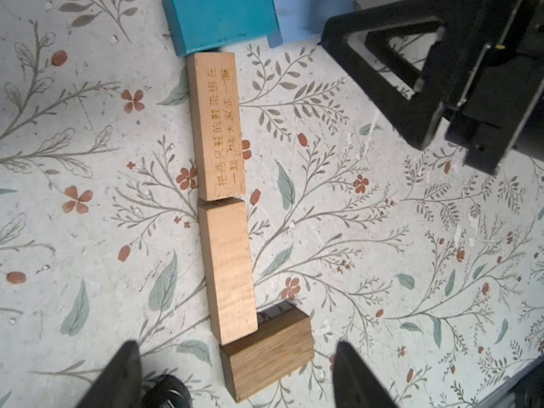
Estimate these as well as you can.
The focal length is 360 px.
How much jaw opening does the darker wooden block at pixel (267, 353) require?
a: 33 millimeters
b: 22 millimeters
Answer: a: 33 millimeters
How far is the teal block at pixel (223, 15) from me, looking through this camera?
a: 284 millimeters
b: 191 millimeters
c: 128 millimeters
Answer: b: 191 millimeters
Let me know the length of the darker wooden block at pixel (267, 353).
a: 238 millimeters
b: 97 millimeters
c: 152 millimeters
d: 62 millimeters
Answer: d: 62 millimeters
Give an estimate of the distance between the teal block at pixel (223, 15) and the light blue block at pixel (309, 10).
a: 57 millimeters
b: 23 millimeters
c: 90 millimeters
d: 36 millimeters
Answer: a: 57 millimeters
